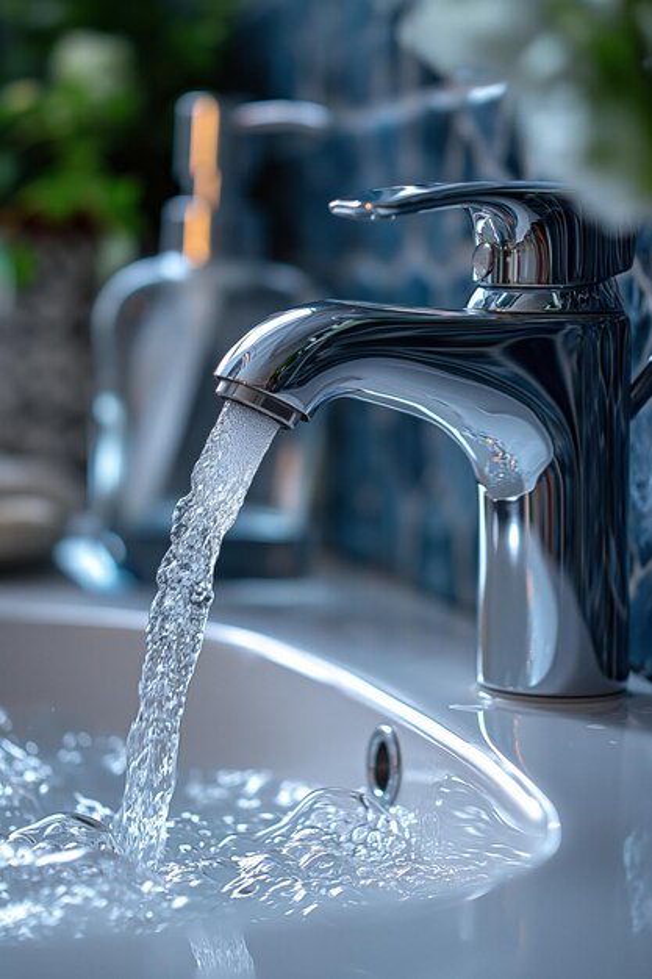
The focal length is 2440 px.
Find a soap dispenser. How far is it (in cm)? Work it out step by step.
Location: (177, 398)
Edge pixels: (149, 576), (214, 97)
Span in pixels = sqrt((214 - 149)^2 + (576 - 97)^2) = 483 px
True span: about 20.5 cm
Depth = focal length * true span / span in pixels = 2440 * 20.5 / 483 = 103.6 cm
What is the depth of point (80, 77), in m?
1.18
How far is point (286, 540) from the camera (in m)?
1.00
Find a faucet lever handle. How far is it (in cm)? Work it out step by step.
Location: (512, 229)
Edge pixels: (333, 200), (630, 260)
Span in pixels = sqrt((630 - 333)^2 + (260 - 200)^2) = 303 px
True span: about 8.8 cm
Depth = focal length * true span / span in pixels = 2440 * 8.8 / 303 = 70.9 cm
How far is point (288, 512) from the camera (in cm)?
101.9
